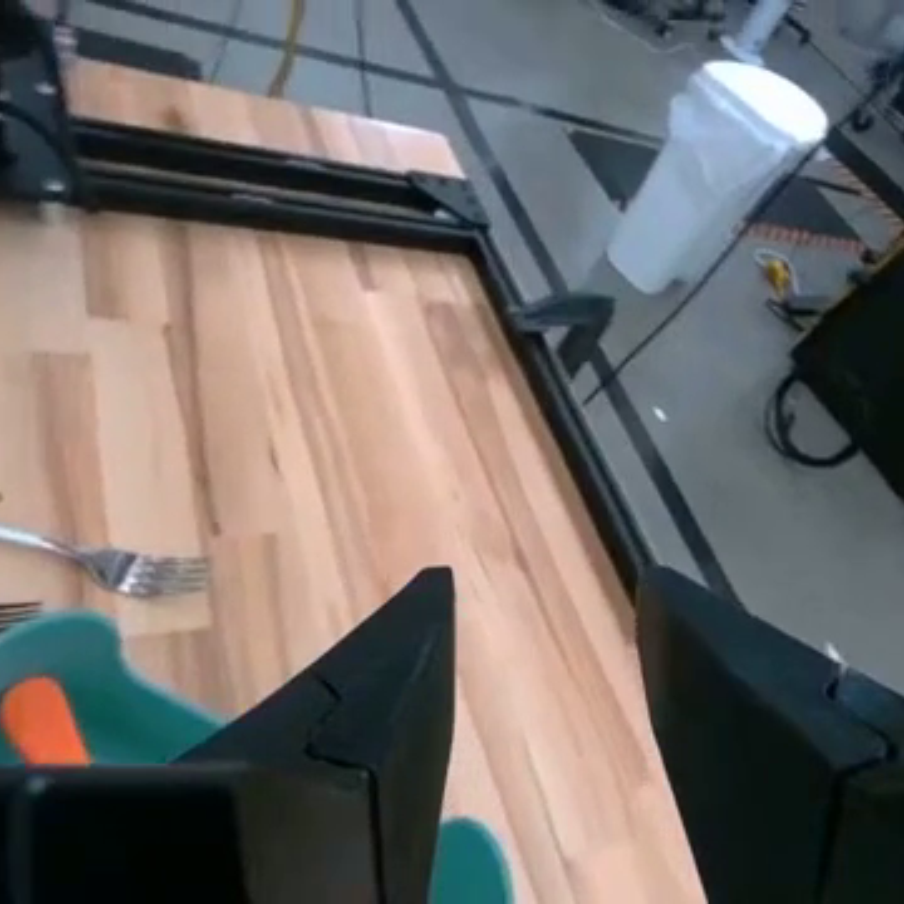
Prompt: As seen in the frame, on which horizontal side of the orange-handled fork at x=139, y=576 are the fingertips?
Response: right

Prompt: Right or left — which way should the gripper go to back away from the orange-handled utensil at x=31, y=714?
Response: right

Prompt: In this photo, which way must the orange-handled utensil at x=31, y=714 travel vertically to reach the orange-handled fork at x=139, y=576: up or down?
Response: up

